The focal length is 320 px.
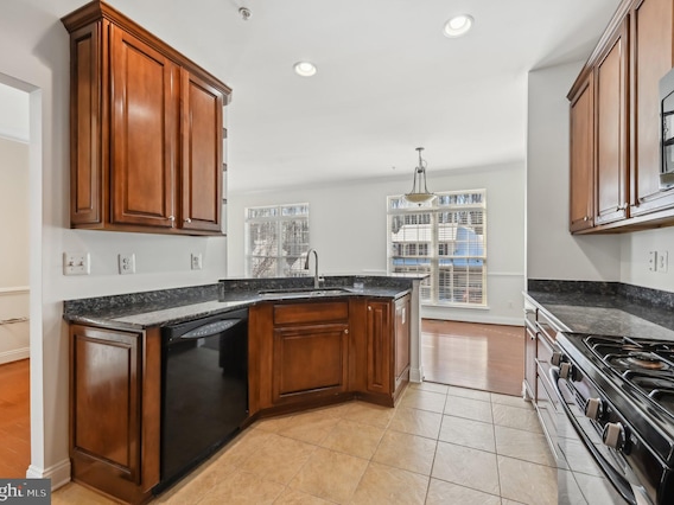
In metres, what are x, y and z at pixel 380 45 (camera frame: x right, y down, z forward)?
(0.31, -1.48, 2.29)

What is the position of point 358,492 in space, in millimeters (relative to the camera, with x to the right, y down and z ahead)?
(119, 1262, 1689)

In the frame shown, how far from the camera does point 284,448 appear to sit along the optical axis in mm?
2085

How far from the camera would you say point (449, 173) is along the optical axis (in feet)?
19.1

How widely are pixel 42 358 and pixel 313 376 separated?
164 centimetres

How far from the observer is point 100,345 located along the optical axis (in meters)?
1.73

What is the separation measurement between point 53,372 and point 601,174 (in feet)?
11.1

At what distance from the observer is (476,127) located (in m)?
3.77

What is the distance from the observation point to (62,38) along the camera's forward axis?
1862 mm

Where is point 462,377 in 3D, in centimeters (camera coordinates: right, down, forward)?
(127, 126, 320)

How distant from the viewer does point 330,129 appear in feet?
13.1

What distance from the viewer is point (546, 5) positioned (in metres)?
1.87

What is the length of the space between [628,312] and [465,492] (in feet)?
4.55

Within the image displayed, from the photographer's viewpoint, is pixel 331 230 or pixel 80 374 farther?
pixel 331 230

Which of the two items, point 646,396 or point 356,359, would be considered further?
point 356,359

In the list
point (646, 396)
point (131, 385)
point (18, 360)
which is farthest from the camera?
point (18, 360)

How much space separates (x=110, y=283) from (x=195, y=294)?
598 millimetres

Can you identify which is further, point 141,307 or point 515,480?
point 141,307

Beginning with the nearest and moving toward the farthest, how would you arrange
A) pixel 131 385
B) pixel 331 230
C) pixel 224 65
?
pixel 131 385 → pixel 224 65 → pixel 331 230

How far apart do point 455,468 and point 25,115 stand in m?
4.68

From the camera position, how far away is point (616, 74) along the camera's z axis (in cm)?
174

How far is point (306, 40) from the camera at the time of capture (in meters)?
2.27

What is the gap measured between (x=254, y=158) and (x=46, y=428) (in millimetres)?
4301
